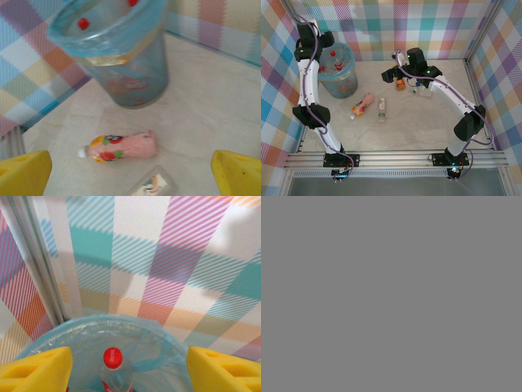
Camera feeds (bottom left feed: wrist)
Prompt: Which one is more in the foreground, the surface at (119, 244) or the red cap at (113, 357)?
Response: The red cap at (113, 357).

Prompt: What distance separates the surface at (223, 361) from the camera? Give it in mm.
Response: Approximately 70 mm.

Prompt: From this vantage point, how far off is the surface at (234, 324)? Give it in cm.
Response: Approximately 43 cm.

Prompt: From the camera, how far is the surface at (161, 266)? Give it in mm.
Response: Approximately 341 mm.

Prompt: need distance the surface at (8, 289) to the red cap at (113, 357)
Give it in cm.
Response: Approximately 25 cm.

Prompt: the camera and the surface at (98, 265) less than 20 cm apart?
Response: No.

